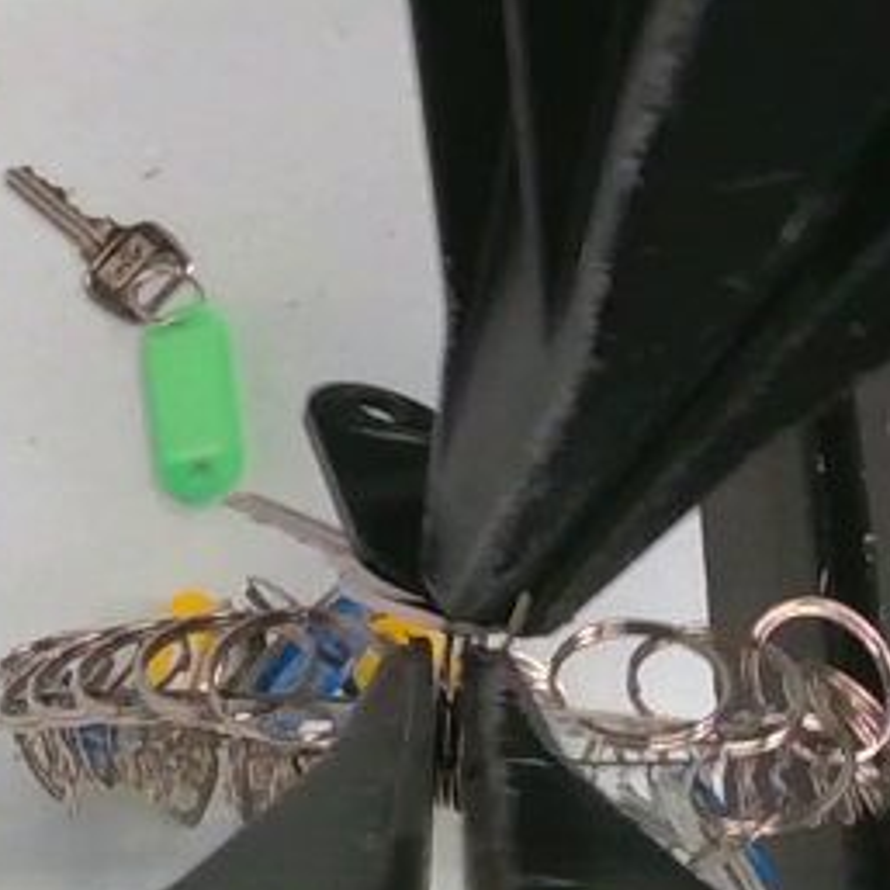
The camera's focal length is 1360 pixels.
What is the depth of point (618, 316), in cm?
9.9
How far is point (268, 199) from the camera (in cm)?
34.7
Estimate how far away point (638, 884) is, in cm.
8.2
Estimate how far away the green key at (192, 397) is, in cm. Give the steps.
Real span: about 4.8 cm
Edges: (182, 311), (205, 500)
Span in the image = sqrt((205 - 182)^2 + (500 - 311)^2) = 190 px
Distance from the camera = focal length * real span / span in the image = 1360 * 4.8 / 190 = 34.4 cm
